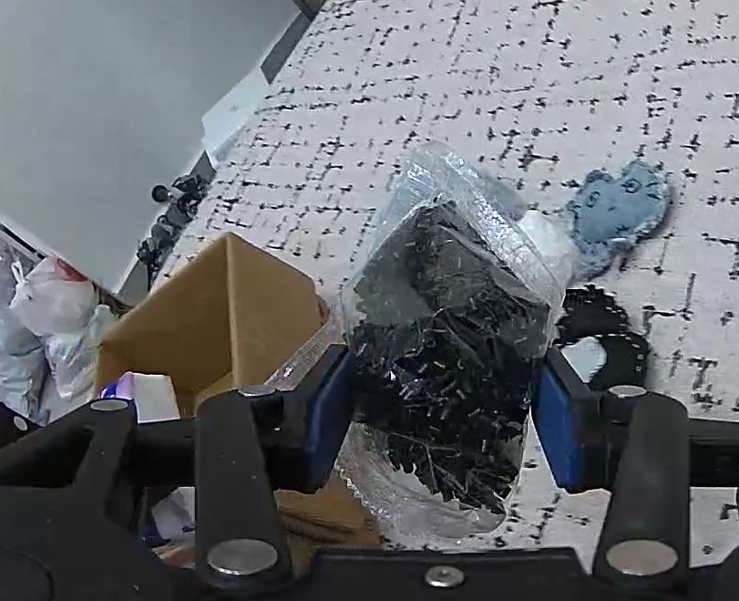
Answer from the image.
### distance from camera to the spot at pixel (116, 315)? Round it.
Roughly 155 centimetres from the viewpoint.

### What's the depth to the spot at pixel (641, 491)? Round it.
7 centimetres from the camera.

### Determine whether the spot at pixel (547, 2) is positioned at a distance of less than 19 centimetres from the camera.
No

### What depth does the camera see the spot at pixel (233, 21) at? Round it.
The spot at pixel (233, 21) sits about 159 centimetres away.

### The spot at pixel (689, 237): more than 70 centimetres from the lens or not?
No

